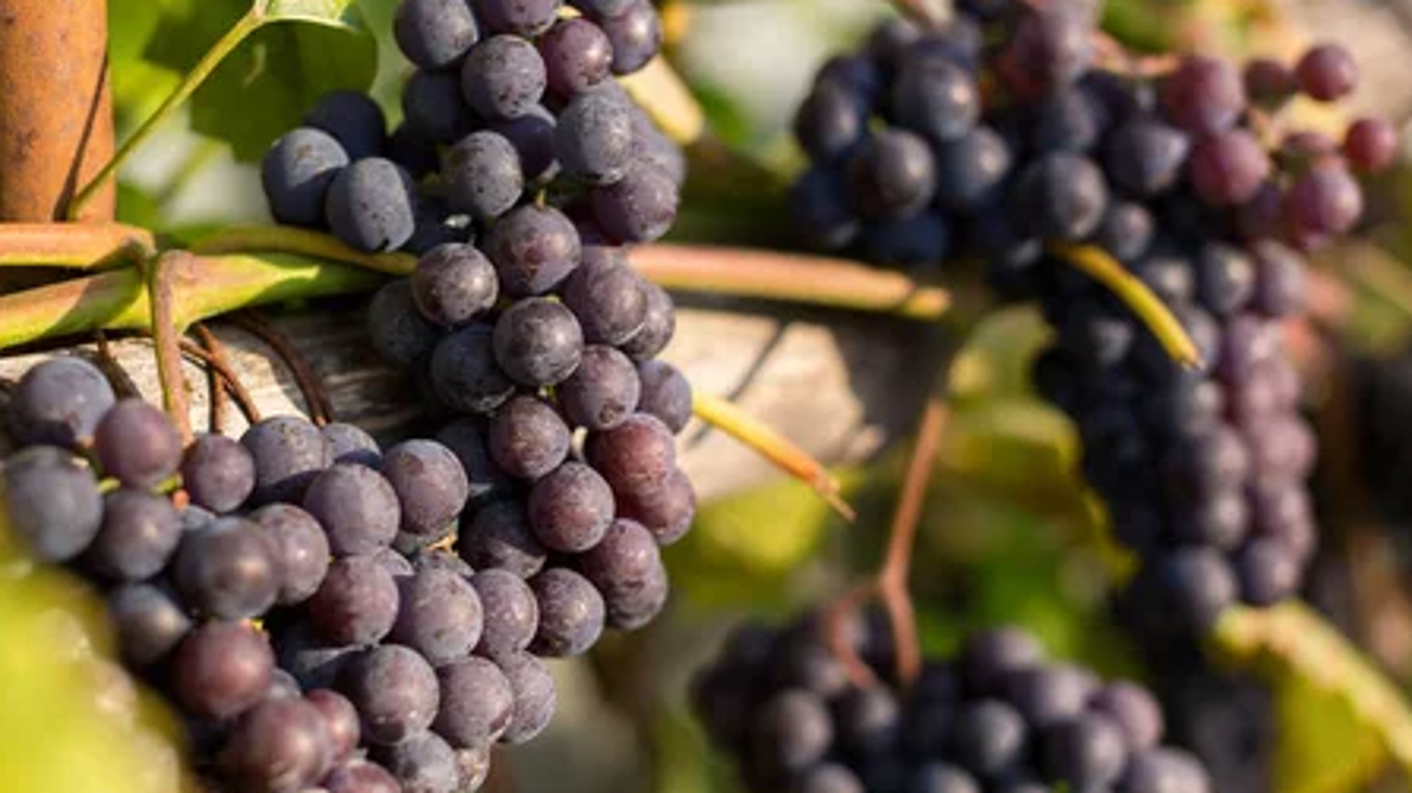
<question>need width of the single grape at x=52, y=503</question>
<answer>About 0.6 in, judging by the image.</answer>
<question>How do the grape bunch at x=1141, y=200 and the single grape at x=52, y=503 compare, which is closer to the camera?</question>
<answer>The single grape sits closer.</answer>
